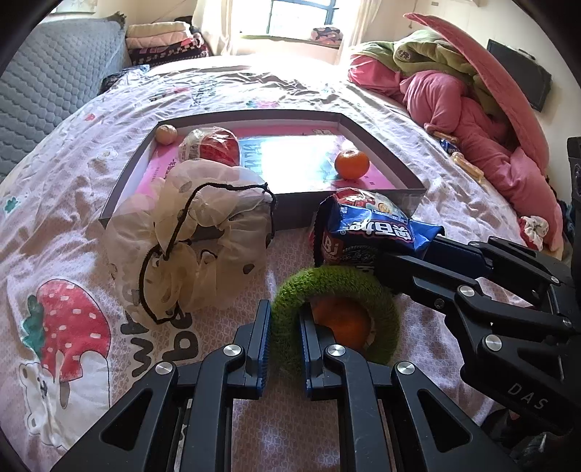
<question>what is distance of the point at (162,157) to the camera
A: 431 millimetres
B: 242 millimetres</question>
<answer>B</answer>
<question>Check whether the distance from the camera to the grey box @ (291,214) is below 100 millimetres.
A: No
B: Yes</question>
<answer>A</answer>
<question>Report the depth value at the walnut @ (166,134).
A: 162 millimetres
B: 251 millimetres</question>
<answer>B</answer>
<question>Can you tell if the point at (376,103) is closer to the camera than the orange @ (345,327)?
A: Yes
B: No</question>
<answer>B</answer>
